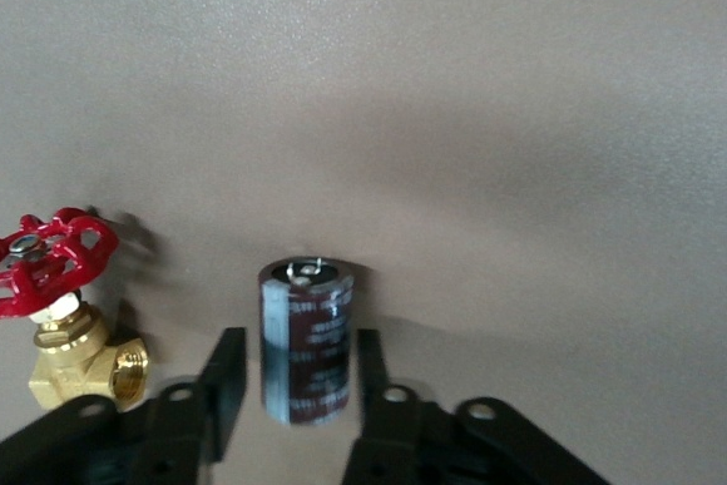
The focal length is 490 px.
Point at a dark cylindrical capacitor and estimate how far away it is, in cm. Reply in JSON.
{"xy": [305, 291], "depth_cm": 14.2}
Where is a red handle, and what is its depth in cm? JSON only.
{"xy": [54, 265], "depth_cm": 15.0}
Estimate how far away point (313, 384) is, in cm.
14.6
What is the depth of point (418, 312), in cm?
16.7
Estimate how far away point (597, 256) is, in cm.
15.2
